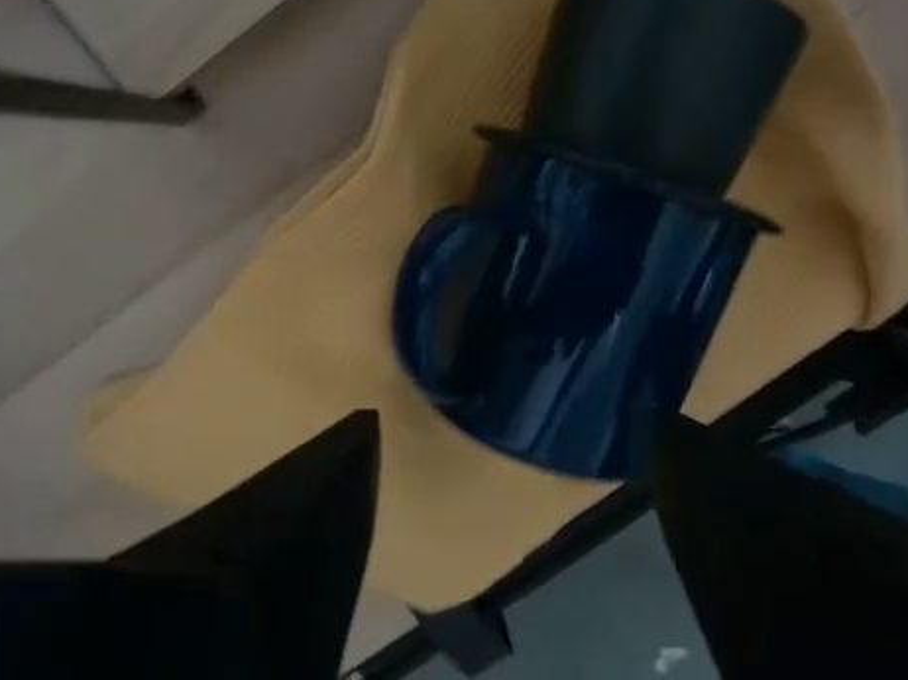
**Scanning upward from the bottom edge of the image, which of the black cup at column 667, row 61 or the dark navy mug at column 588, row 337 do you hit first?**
The dark navy mug.

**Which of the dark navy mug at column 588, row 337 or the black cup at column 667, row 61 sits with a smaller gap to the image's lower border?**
The dark navy mug.

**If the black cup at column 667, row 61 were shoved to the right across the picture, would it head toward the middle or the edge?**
The edge.

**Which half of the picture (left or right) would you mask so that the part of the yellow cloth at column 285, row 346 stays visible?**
Right.

